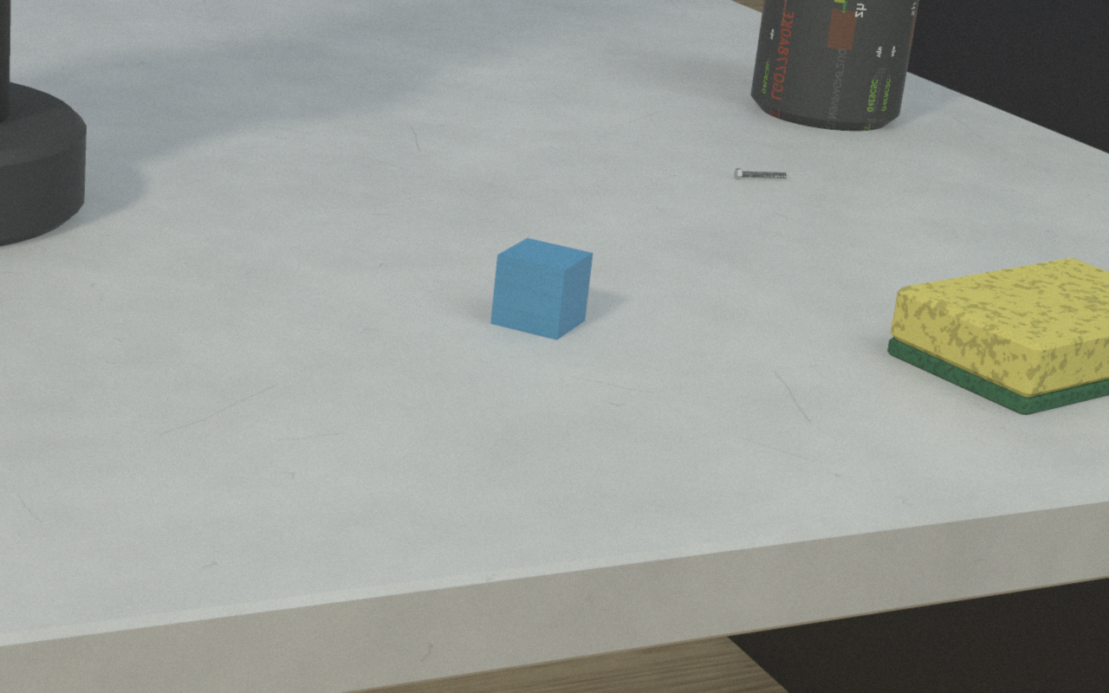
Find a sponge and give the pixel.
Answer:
(1011,333)

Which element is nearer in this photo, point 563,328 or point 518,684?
point 563,328

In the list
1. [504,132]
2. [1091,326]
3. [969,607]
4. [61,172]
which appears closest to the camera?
[1091,326]

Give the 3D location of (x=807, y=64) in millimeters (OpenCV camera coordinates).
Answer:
(127, -141, 1016)

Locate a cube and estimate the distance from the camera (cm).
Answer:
[541, 288], 68.8 cm

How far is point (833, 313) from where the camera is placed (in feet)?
2.462

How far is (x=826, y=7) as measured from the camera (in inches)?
39.53

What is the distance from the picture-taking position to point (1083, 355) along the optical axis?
678mm

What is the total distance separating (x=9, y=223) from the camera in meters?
0.717

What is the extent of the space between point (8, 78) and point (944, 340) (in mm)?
352

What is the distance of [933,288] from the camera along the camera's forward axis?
2.321ft

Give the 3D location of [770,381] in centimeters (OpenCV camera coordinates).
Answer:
(7.2, 1.2, 67.5)

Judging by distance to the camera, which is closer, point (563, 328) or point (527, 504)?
point (527, 504)

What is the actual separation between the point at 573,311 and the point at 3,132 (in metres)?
0.218

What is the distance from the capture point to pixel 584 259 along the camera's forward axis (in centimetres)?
69.7

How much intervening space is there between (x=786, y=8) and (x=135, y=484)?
562 mm

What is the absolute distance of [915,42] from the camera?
5.496 ft

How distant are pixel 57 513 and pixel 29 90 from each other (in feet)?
1.023

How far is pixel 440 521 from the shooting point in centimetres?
54.6
